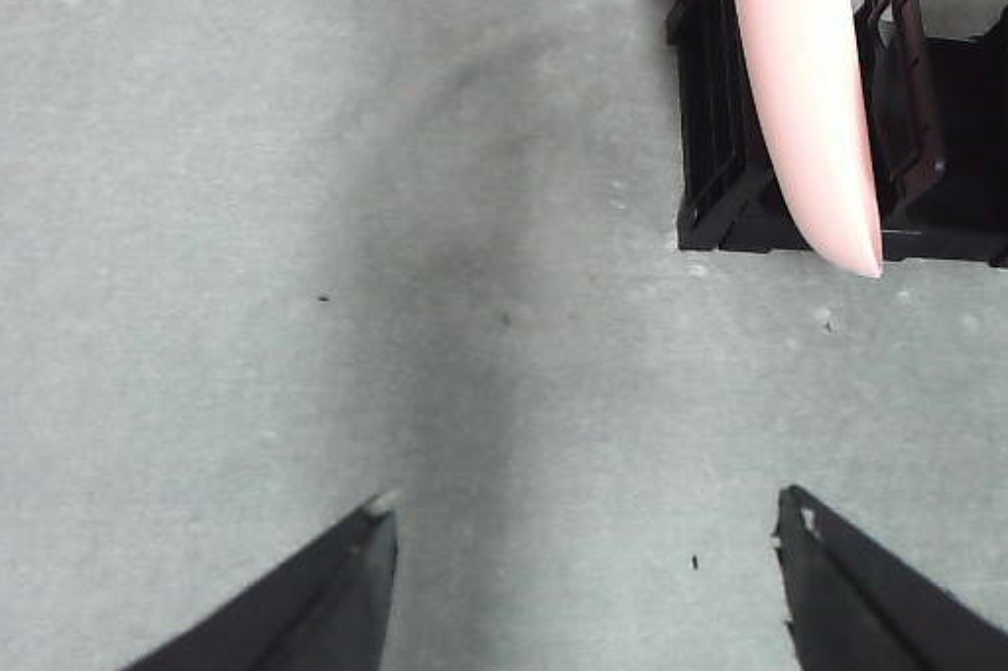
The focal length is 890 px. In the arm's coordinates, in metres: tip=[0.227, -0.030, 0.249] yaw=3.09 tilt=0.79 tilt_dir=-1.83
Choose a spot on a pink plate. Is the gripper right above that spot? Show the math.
Pink plate: pixel (796, 38)
Where the gripper would land: (468, 631)
Offset right in the image ~ 0.080 m
Offset up in the image ~ 0.162 m
Image right, in the arm's axes = (cos(yaw), sin(yaw)) = (cos(3.09), sin(3.09)) = (-0.999, 0.052)
Image up, in the arm's axes = (-sin(yaw), cos(yaw)) = (-0.052, -0.999)
Move = offset right * image right + offset up * image up = 0.080 * (-0.999, 0.052) + 0.162 * (-0.052, -0.999) = (-0.088, -0.158) m
Goal = tip + move = (0.227, -0.030) + (-0.088, -0.158) = (0.139, -0.188) m
Length of the move = sqrt((-0.088)**2 + (-0.158)**2) = 0.181 m
Lined up (within 0.02 m)? 0.181 >= 0.02, so no
